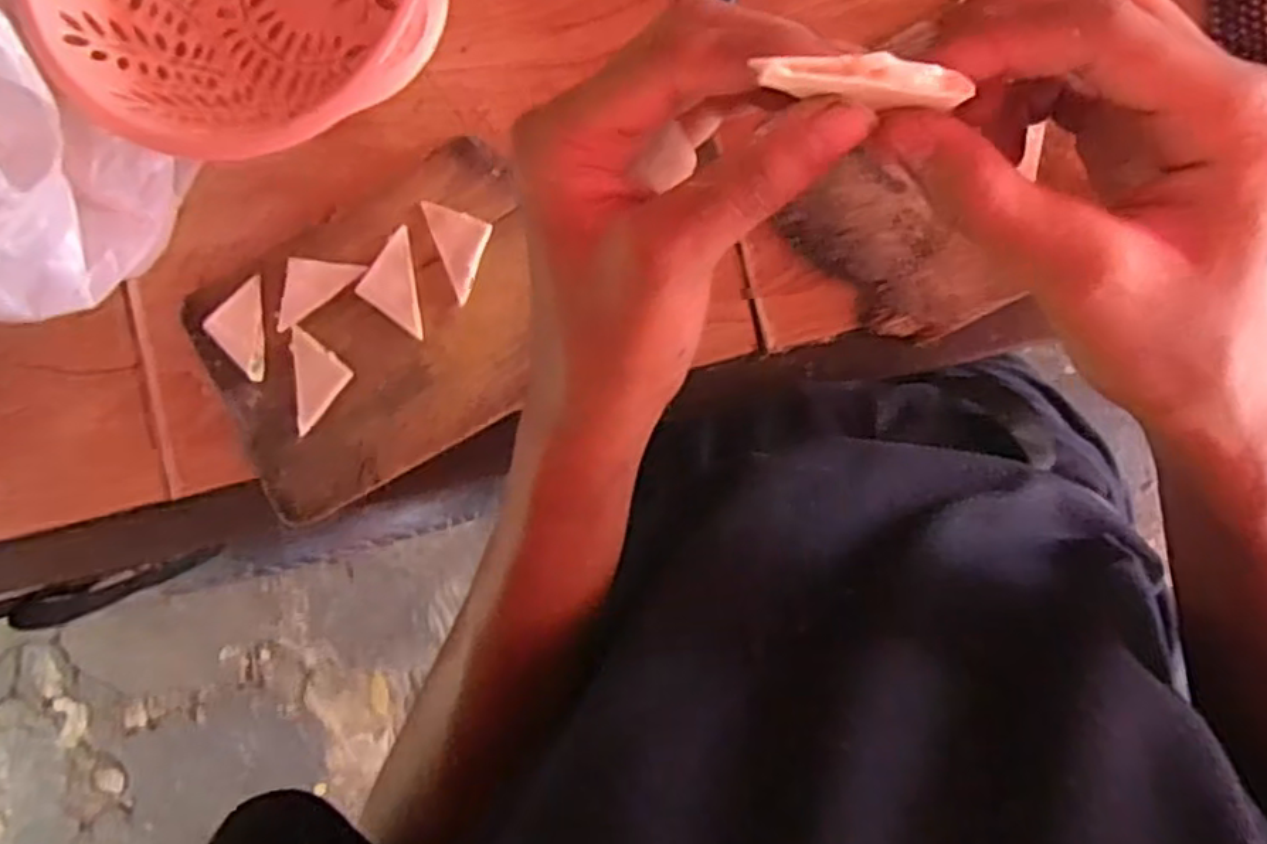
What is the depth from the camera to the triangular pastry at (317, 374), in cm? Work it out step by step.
Edges: (299, 325), (299, 436)
Real size across the view ~ 6.9 cm
Size in the image = 436 - 325 = 111 px
Focal length ~ 860 px
Distance from the camera = focal length * real size / size in the image = 860 * 6.9 / 111 = 53.5 cm
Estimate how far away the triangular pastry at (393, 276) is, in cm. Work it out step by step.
Edges: (402, 225), (419, 340)
Real size across the view ~ 7.2 cm
Size in the image = sqrt((419 - 402)**2 + (340 - 225)**2) = 116 px
Distance from the camera = focal length * real size / size in the image = 860 * 7.2 / 116 = 53.4 cm
